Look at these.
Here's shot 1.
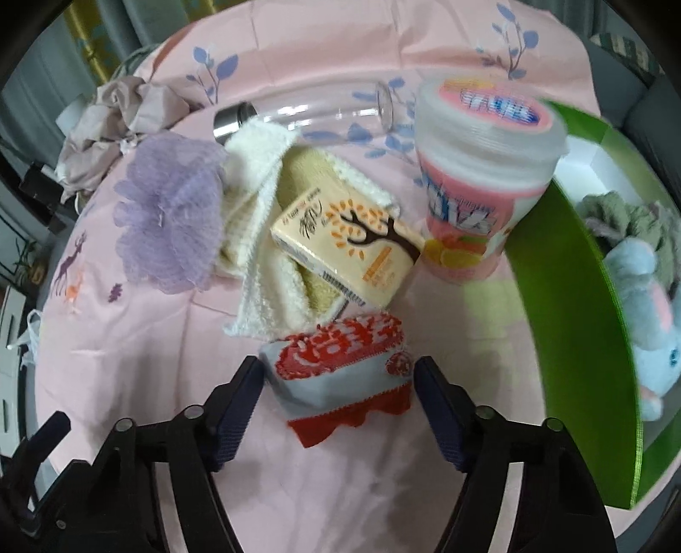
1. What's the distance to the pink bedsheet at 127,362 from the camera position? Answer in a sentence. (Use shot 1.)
Along the camera's viewing axis, the pink bedsheet at 127,362 is 0.160 m out.
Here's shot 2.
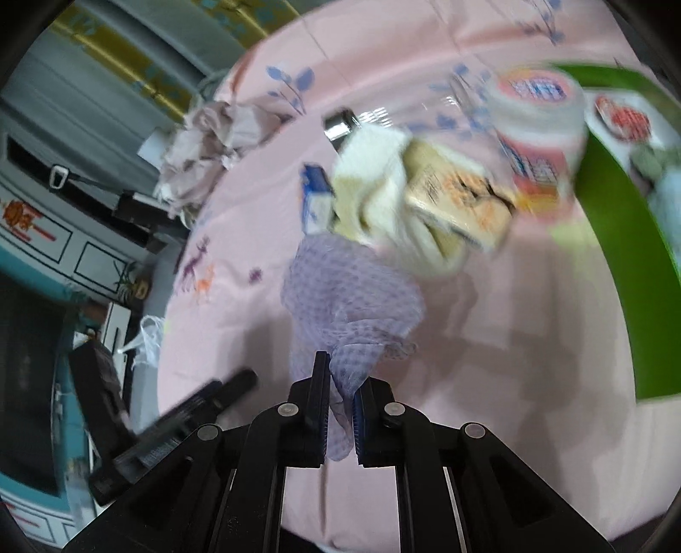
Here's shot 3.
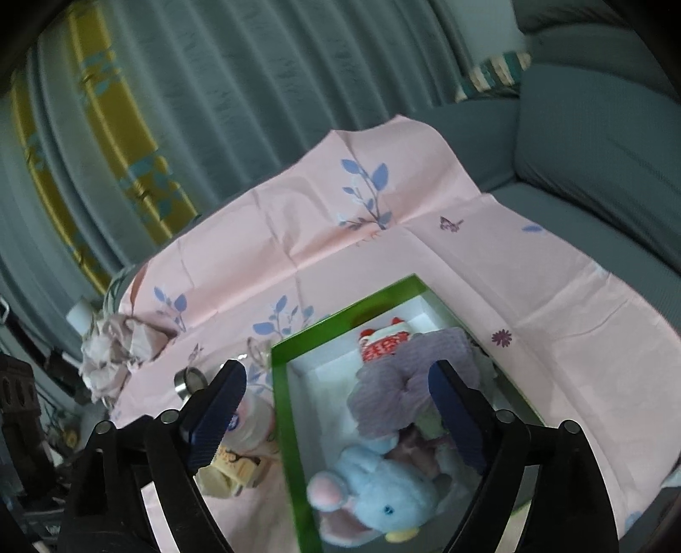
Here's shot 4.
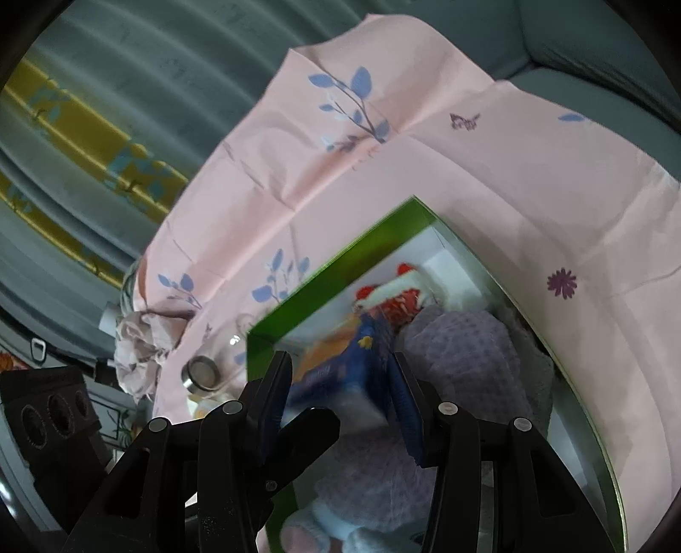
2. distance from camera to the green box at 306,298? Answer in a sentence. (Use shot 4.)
From where the picture was taken, the green box at 306,298 is about 0.233 m away.
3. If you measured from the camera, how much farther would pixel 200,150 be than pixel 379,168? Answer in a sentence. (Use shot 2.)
Subtracting the depth of pixel 379,168 from that of pixel 200,150 gives 0.272 m.
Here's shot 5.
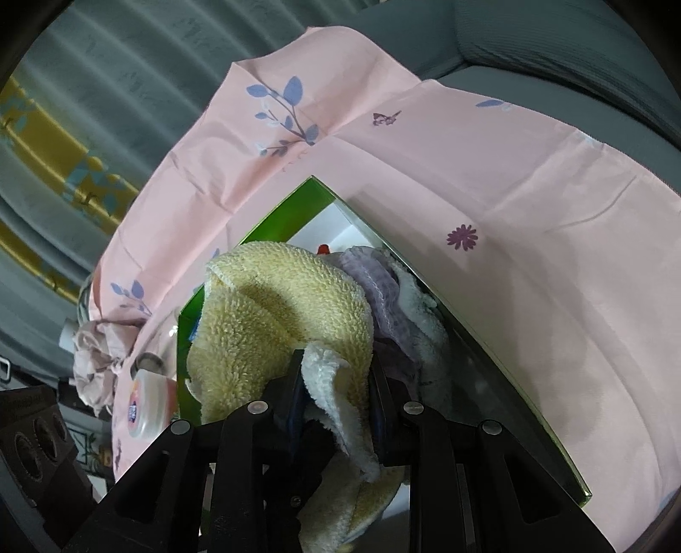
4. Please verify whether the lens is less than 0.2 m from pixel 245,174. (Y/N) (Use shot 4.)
N
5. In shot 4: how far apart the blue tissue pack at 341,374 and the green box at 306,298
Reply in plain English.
Straight-line distance, the blue tissue pack at 341,374 to the green box at 306,298: 0.137 m.
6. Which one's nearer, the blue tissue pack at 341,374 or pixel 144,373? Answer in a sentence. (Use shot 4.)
Comparing the blue tissue pack at 341,374 and pixel 144,373, the smaller distance from the camera belongs to the blue tissue pack at 341,374.
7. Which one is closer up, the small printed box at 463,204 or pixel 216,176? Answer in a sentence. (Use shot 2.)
Between the small printed box at 463,204 and pixel 216,176, the one closer to the camera is the small printed box at 463,204.
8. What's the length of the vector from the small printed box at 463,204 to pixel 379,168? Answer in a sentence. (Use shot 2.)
The direct distance between the small printed box at 463,204 and pixel 379,168 works out to 0.080 m.
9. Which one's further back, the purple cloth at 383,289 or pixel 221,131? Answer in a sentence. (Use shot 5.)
In terms of distance to the camera, between the purple cloth at 383,289 and pixel 221,131 the larger belongs to pixel 221,131.
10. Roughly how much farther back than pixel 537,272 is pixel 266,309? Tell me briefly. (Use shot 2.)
The range offset of pixel 266,309 beyond pixel 537,272 is 0.131 m.
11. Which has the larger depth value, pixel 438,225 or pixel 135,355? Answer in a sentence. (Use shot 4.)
Between pixel 438,225 and pixel 135,355, the greater distance from the camera belongs to pixel 135,355.
